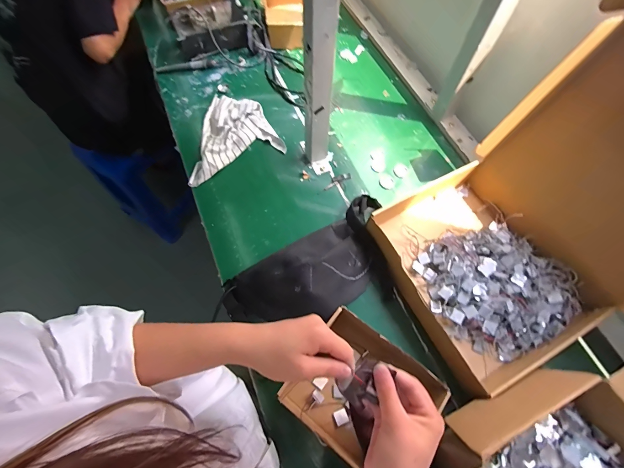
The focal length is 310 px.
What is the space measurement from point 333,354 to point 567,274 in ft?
1.708

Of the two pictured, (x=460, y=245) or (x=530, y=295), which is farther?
(x=460, y=245)

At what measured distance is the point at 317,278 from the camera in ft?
1.830

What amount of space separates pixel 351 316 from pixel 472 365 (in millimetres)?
246

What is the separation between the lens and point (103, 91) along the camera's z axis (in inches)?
41.23

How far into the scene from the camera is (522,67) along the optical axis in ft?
2.071

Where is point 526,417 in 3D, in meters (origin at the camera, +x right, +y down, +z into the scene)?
(0.275, 0.236, 0.395)

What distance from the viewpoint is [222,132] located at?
73.4 cm

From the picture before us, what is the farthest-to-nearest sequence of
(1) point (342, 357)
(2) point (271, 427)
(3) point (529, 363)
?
(2) point (271, 427) > (3) point (529, 363) > (1) point (342, 357)

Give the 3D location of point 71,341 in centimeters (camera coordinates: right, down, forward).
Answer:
(-22.6, 10.1, 29.0)

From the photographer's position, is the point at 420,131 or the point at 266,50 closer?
the point at 420,131

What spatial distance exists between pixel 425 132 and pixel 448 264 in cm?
37.4

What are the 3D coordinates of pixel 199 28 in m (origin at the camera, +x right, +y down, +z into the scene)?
(-0.313, -0.571, 0.857)

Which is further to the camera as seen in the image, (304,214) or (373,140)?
(373,140)

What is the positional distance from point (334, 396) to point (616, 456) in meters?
0.400

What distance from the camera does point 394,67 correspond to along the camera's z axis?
2.908ft

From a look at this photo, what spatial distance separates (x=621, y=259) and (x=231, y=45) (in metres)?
1.029

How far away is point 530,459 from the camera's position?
1.347ft

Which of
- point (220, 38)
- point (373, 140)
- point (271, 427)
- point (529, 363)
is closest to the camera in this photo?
point (529, 363)

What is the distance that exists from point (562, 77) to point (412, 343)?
0.506m

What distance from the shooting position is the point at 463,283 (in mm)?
572

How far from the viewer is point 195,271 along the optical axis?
165.7 centimetres

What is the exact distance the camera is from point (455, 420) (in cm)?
45.5
